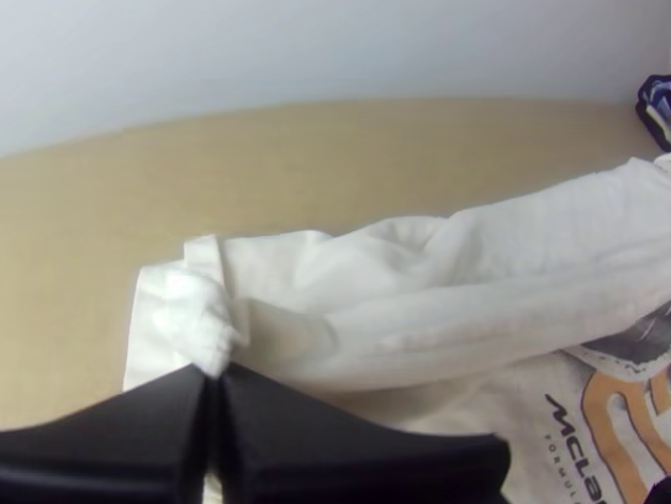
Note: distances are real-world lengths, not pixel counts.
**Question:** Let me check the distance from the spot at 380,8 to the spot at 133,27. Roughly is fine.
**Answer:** Just about 33 centimetres.

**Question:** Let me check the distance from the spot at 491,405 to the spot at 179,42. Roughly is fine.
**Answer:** Just about 51 centimetres.

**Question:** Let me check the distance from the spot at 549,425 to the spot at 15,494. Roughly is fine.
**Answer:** Just about 21 centimetres.

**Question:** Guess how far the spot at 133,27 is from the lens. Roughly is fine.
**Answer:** It's roughly 44 centimetres from the lens.

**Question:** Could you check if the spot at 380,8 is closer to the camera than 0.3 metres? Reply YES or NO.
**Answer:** NO.

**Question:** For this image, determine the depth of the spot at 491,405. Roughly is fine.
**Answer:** The depth is 18 centimetres.

